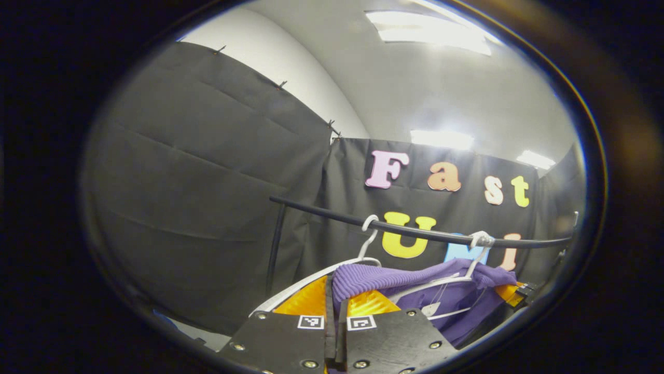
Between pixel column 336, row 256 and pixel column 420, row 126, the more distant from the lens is pixel column 420, row 126.
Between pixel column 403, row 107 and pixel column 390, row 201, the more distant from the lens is pixel column 403, row 107.
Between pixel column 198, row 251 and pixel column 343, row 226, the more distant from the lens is pixel column 343, row 226.
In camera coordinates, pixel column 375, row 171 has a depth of 116.3 centimetres.
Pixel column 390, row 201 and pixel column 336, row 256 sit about 52.9 centimetres from each other.
